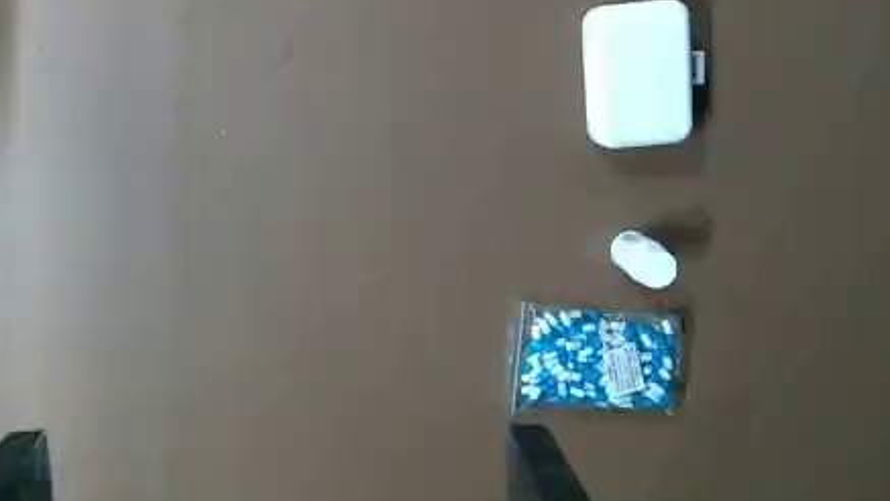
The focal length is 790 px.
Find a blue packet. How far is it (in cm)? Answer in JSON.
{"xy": [599, 359], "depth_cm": 64.7}
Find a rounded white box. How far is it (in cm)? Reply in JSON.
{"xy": [638, 76], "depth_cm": 59.0}
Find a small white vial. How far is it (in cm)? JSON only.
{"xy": [646, 259], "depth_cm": 59.6}
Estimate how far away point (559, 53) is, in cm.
62.0
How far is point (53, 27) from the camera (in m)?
0.618
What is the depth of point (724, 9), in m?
0.614
